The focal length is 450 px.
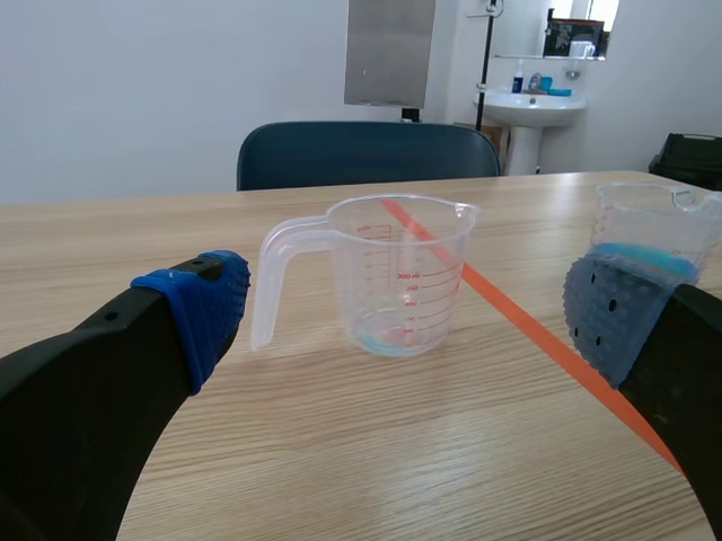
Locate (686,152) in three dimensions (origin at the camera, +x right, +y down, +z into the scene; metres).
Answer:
(1.453, -0.570, 1.984)

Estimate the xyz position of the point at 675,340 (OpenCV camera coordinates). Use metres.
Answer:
(0.059, 0.012, 0.084)

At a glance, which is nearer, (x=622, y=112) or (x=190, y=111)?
(x=190, y=111)

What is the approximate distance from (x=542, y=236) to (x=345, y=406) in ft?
1.145

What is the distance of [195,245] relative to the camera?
449mm

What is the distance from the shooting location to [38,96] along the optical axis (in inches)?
47.13

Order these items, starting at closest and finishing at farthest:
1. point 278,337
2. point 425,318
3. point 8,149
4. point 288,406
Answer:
point 288,406 → point 425,318 → point 278,337 → point 8,149

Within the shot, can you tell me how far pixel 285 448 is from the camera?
8.68 inches

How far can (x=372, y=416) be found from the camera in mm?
242

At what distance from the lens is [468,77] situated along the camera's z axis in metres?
2.031

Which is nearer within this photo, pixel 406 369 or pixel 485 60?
pixel 406 369

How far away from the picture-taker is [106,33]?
1.189m

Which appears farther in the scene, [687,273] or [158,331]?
[687,273]

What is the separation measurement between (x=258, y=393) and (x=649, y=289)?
0.215 m

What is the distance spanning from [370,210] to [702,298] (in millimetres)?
237

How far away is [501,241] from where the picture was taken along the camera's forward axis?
1.579ft

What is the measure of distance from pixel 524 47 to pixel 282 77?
52.27 inches

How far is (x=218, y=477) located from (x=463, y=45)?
7.085ft

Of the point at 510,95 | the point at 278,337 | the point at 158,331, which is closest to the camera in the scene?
the point at 158,331

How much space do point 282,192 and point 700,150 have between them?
2.148 m

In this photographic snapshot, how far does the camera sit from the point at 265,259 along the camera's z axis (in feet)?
0.863

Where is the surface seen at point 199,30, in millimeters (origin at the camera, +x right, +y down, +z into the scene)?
(-478, -716, 1268)

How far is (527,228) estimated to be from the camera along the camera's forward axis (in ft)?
1.712
